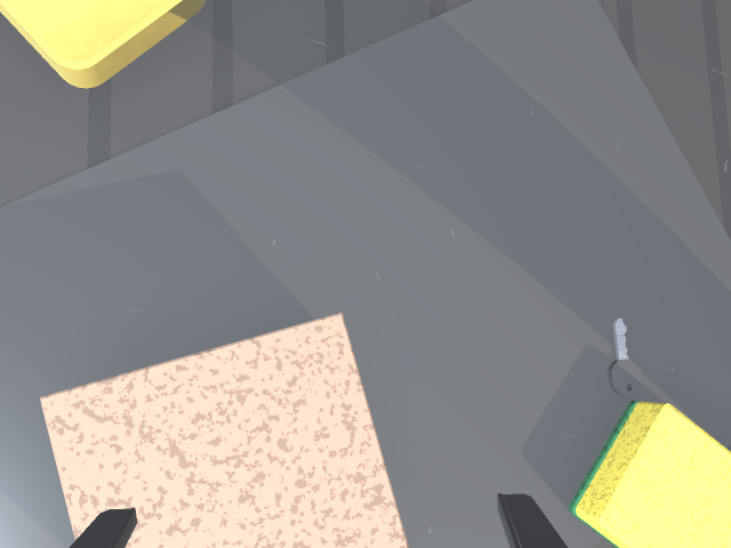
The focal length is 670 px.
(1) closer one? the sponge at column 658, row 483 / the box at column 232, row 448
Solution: the box
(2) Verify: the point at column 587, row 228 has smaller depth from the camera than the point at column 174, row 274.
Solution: no
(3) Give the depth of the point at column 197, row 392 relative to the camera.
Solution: 0.256 m
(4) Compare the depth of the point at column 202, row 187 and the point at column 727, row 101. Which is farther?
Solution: the point at column 727, row 101
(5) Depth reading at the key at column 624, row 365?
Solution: 0.370 m
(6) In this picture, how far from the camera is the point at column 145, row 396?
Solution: 0.252 m
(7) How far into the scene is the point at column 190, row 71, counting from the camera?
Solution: 0.345 m
